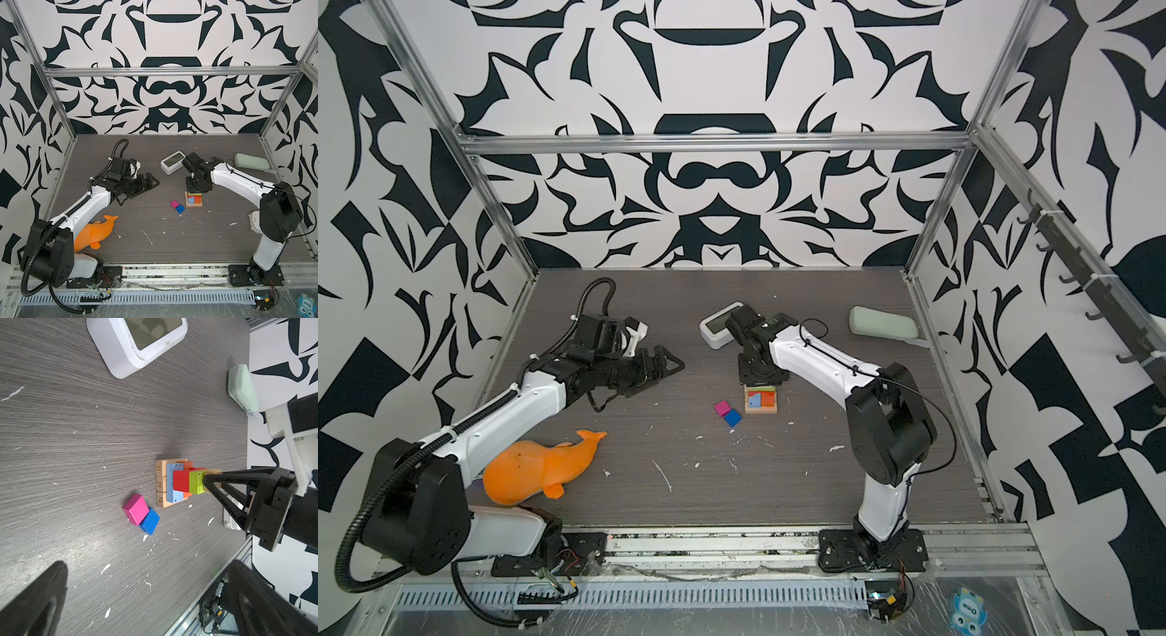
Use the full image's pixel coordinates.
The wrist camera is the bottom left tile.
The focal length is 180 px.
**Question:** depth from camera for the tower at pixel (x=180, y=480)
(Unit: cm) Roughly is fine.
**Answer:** 28 cm

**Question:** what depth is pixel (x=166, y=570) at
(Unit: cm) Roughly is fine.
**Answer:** 34 cm

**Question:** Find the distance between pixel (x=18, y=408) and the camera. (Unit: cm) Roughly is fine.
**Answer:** 15 cm

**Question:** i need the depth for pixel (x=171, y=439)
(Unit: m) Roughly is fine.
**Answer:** 0.33 m

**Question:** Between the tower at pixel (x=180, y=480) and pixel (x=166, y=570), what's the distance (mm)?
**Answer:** 169 mm

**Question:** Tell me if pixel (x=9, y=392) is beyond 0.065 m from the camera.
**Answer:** yes

